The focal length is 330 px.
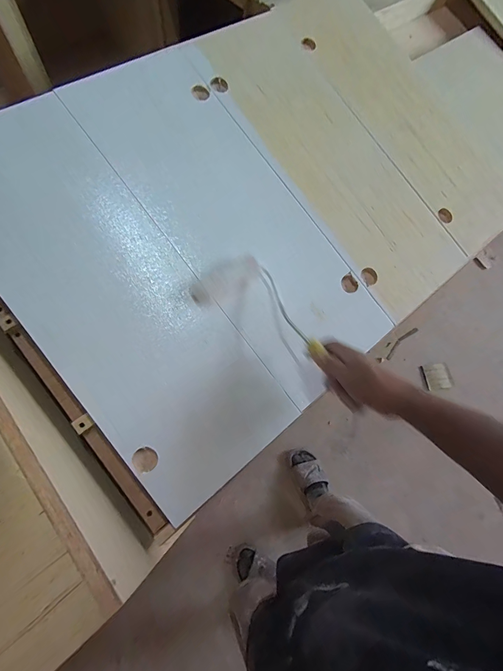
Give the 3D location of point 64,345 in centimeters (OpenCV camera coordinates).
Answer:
(-26.2, 1.5, 46.3)

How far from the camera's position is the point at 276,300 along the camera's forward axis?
56.5 centimetres

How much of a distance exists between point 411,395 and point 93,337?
0.44 metres

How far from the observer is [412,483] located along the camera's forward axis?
48.32 inches

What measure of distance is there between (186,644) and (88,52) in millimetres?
2431

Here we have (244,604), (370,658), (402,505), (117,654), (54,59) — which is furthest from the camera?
(54,59)

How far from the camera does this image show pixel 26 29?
4.376 ft

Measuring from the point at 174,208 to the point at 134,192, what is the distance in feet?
0.22

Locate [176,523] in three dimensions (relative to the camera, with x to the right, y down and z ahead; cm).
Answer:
(-10.4, 26.0, 45.6)

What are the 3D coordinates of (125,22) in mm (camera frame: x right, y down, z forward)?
(-581, -1443, 1519)

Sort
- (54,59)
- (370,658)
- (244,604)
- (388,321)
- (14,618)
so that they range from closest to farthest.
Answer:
(370,658)
(14,618)
(388,321)
(244,604)
(54,59)

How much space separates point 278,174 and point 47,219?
0.40m

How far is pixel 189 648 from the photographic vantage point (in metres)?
1.09

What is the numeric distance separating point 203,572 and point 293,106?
1.38 m

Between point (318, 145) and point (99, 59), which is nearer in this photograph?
point (318, 145)

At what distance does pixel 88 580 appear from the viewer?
31.7cm

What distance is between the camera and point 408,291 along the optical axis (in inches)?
24.97

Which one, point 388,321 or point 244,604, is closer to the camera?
point 388,321

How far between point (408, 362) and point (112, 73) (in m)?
1.52

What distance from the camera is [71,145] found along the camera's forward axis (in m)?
0.54

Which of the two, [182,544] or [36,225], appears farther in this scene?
[182,544]

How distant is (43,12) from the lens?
4.409 ft

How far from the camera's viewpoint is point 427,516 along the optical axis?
1197mm
